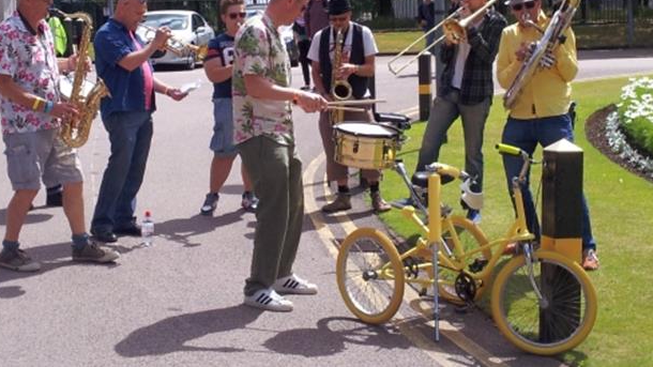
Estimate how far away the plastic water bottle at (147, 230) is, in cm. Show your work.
Edges: (147, 210), (147, 246)
True size ≈ 29.4 cm
Size in the image = 246 − 210 = 36 px
Focal length ≈ 1050 px
Depth = focal length × true size ÷ size in the image = 1050 × 29.4 ÷ 36 = 857.5 cm
